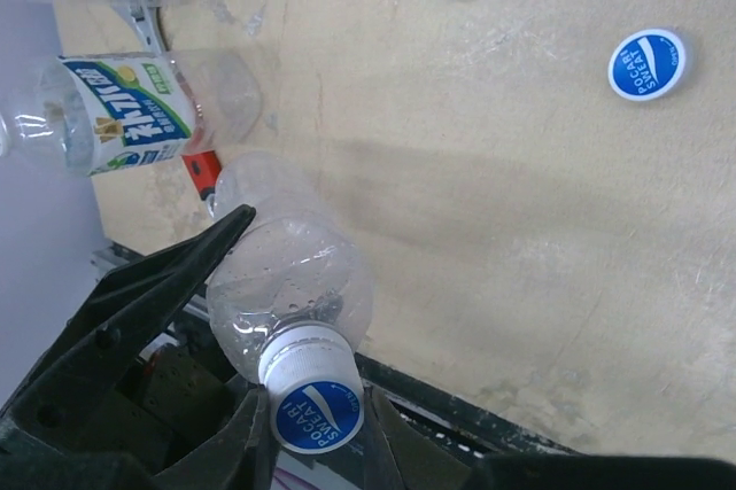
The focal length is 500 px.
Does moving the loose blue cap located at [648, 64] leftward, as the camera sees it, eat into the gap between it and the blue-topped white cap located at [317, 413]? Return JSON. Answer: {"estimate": "yes"}
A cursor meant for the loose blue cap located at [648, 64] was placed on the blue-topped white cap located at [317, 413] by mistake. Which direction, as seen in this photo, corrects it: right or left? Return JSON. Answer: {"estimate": "right"}
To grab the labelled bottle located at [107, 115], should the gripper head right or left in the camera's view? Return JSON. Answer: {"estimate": "left"}
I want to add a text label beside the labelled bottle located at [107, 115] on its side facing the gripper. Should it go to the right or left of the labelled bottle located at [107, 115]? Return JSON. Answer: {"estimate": "right"}
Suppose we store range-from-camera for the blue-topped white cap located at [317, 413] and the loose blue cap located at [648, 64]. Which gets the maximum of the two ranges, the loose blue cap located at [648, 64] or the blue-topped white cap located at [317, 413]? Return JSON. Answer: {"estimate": "the loose blue cap"}
